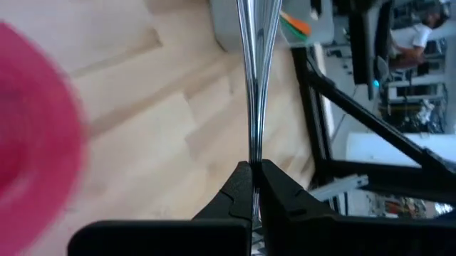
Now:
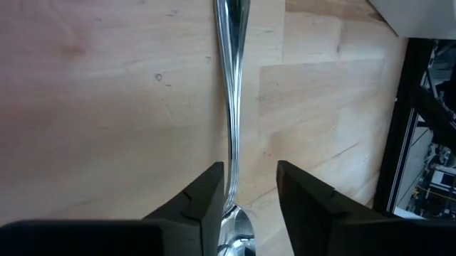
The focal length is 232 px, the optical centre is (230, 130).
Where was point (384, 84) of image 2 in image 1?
[282, 81]
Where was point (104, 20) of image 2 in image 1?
[107, 171]
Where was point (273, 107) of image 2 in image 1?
[202, 150]
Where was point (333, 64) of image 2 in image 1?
[233, 100]
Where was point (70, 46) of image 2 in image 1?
[100, 188]
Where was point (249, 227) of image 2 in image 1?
hidden
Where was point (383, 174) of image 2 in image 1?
[312, 134]
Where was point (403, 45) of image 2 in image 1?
[287, 47]
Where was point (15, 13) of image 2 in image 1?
[79, 190]
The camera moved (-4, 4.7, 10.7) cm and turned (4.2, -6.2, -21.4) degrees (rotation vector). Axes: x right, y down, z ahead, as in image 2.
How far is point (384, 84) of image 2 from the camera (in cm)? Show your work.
In image 1: (282, 81)
Lens distortion: small
Without the rotation = (282, 81) rotated by (-4.2, 6.2, 21.4) degrees = (320, 124)
Parallax in x = 320 - 384 = -64 px
Pixels from centre = 320 - 230 = 90 px
Depth = (focal length * move right - pixels from centre * move ahead) / parallax = (232 * (-4) - 90 * 10.7) / (-64) = (-928 - 963) / (-64) = -1891 / (-64) = 29.5 cm
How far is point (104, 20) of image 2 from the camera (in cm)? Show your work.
In image 1: (107, 171)
Lens distortion: small
Without the rotation = (107, 171) rotated by (-4.2, 6.2, 21.4) degrees = (127, 144)
Parallax in y = 144 - 20 = 124 px
Pixels from centre = 144 - 130 = 14 px
Depth = (focal length * move down - pixels from centre * move ahead) / parallax = (232 * 4.7 - 14 * 10.7) / 124 = (1090.4 - 149.8) / 124 = 940.6 / 124 = 7.6 cm
